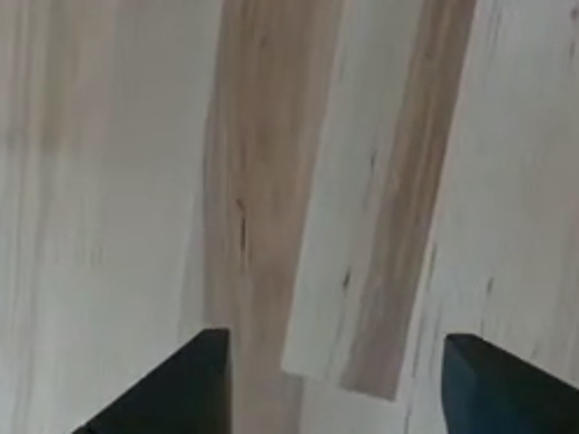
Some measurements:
<question>what depth is the spot at 400,269 at
Measure in metres.</question>
<answer>0.27</answer>
<question>Measure the spot at 138,248 to the spot at 454,206, straight line. Measure in metres.</question>
<answer>0.12</answer>
<question>From where this photo was taken, how far away is the spot at 566,199 in metres?</question>
<answer>0.25</answer>
